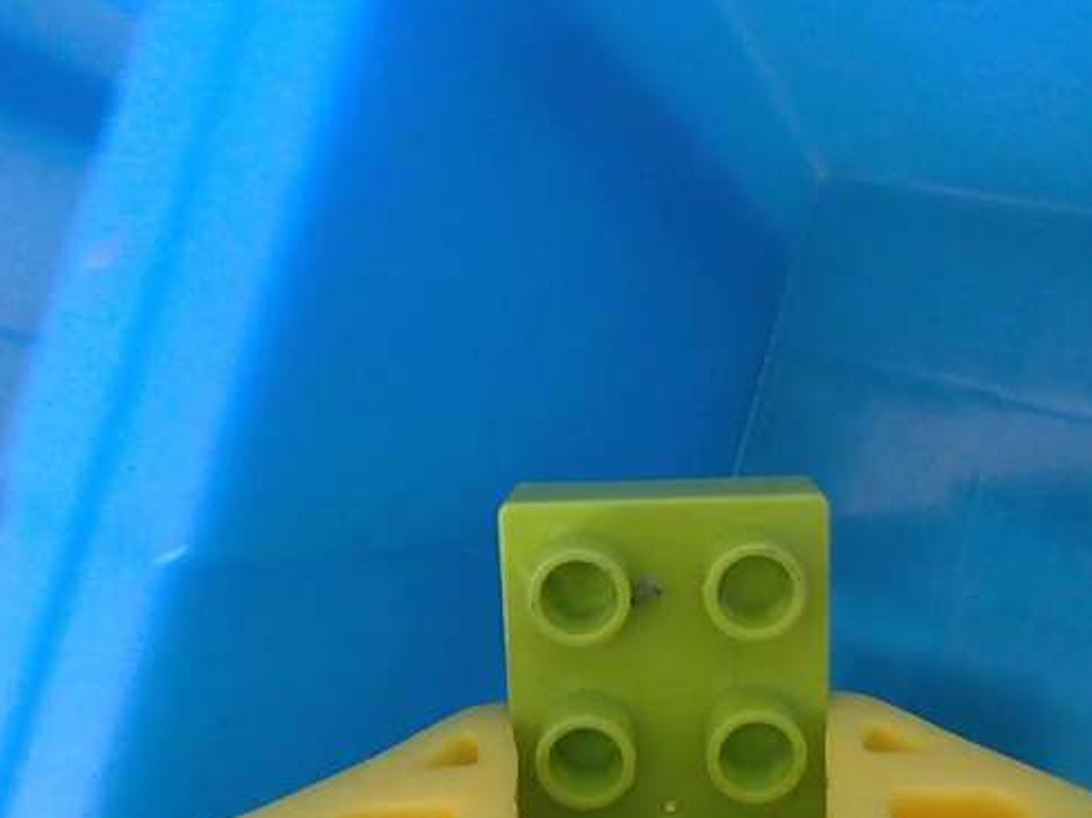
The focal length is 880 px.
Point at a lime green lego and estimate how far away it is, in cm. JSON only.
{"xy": [664, 603], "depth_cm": 8.3}
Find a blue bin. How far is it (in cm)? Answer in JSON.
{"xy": [942, 200], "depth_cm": 14.9}
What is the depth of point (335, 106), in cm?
6.8
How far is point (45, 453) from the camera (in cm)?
6.9
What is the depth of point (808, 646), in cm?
8.4
